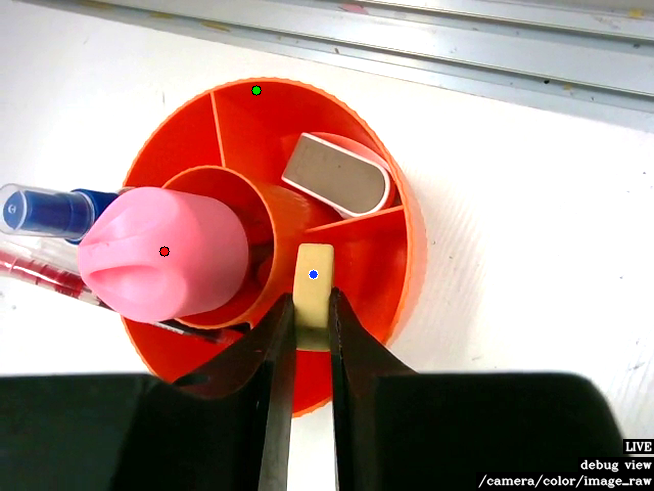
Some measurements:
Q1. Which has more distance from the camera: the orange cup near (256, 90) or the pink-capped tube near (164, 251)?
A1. The orange cup.

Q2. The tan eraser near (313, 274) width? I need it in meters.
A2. Roughly 0.012 metres.

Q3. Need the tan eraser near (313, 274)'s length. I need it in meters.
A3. Roughly 0.037 metres.

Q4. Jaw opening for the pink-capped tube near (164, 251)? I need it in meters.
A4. Roughly 0.050 metres.

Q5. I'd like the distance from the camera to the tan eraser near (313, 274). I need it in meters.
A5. Roughly 0.138 metres.

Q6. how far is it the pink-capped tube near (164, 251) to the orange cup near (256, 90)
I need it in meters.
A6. Roughly 0.100 metres.

